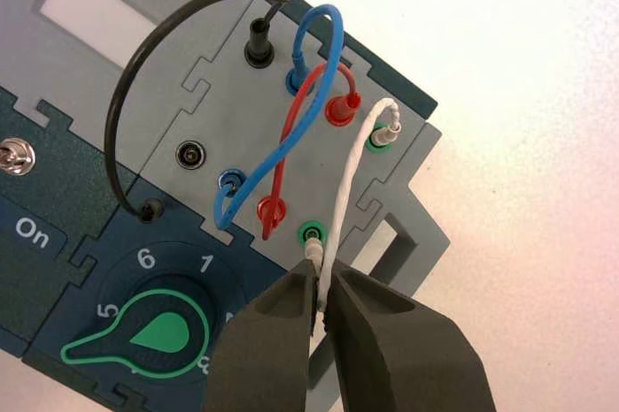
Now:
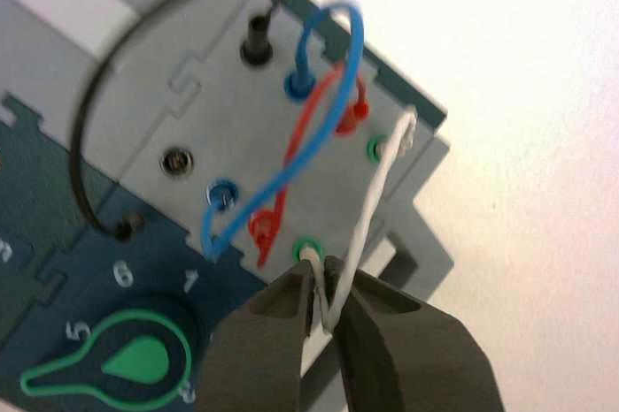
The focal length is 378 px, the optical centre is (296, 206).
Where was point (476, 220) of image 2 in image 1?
[477, 205]
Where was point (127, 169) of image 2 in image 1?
[147, 162]
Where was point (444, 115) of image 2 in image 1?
[436, 104]
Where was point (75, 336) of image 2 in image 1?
[105, 314]
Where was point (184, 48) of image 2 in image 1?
[194, 51]
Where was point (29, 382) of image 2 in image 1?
[68, 352]
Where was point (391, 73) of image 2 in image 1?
[383, 67]
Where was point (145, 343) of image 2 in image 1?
[168, 316]
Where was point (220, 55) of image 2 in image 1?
[226, 56]
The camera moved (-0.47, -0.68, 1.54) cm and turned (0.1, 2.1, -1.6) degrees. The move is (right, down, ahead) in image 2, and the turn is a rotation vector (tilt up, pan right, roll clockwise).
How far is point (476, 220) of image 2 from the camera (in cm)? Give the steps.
Match in image 1: (477, 205)
Lens distortion: small
Corrected for the turn = (477, 205) rotated by (-0.1, -2.1, 1.6) degrees = (460, 210)
Disparity in x = 460 - 476 = -16 px
Pixels from centre = 460 - 296 = 164 px
Depth = (focal length · move right - pixels from centre · move ahead) / disparity = (378 · (-0.47) - 164 · 1.54) / (-16) = (-177.66 - 252.56) / (-16) = -430.22 / (-16) = 26.9 cm
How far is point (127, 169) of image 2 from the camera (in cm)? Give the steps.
Match in image 1: (147, 162)
Lens distortion: small
Corrected for the turn = (147, 162) rotated by (-0.1, -2.1, 1.6) degrees = (132, 158)
Disparity in y = 158 - 169 = -11 px
Pixels from centre = 158 - 206 = -48 px
Depth = (focal length · move down - pixels from centre · move ahead) / disparity = (378 · (-0.68) - (-48) · 1.54) / (-11) = (-257.04 - (-73.92)) / (-11) = -183.12 / (-11) = 16.6 cm
